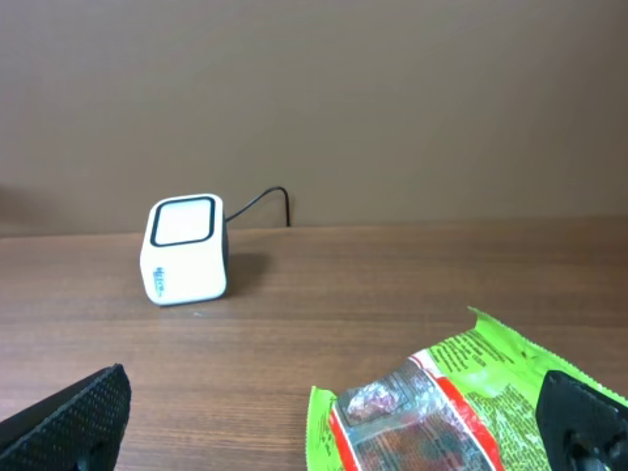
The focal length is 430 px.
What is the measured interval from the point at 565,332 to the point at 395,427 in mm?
221

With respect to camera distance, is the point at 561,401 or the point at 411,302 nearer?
the point at 561,401

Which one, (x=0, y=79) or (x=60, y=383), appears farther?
(x=0, y=79)

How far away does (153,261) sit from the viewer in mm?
465

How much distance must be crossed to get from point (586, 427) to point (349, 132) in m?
0.530

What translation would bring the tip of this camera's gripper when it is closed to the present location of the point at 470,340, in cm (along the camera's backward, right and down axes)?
(-19.7, 10.5, 3.9)

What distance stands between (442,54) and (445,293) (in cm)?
29.5

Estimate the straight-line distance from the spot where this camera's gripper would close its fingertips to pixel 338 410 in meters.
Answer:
0.203

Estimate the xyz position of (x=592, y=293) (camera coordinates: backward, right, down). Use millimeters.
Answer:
(-424, 288, 60)

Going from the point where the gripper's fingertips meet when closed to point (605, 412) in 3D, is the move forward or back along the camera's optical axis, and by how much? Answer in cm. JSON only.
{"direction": "back", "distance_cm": 2.5}

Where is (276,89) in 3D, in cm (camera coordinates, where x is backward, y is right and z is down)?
(-56.1, -4.8, -19.2)

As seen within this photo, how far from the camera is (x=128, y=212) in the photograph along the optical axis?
676 millimetres

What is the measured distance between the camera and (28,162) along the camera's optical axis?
25.96 inches

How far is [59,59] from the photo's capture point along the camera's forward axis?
0.580 m

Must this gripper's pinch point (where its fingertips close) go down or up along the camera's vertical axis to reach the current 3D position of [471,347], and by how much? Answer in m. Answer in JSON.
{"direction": "down", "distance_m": 0.042}

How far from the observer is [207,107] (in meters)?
0.585

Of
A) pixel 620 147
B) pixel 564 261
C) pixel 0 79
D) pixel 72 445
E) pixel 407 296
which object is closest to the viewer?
pixel 72 445

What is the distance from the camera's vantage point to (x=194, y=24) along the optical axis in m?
0.537

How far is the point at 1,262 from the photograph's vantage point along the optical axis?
0.635m

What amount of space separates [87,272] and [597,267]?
0.634 m

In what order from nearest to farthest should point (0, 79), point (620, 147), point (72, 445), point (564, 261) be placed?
point (72, 445)
point (564, 261)
point (620, 147)
point (0, 79)

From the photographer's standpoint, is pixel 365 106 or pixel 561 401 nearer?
pixel 561 401

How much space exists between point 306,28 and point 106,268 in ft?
1.337

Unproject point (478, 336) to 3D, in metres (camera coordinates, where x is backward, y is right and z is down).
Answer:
(-0.293, 0.116, 0.071)

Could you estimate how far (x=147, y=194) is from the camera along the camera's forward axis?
65.7cm

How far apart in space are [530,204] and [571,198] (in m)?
0.055

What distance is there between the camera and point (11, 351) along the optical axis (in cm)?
43.5
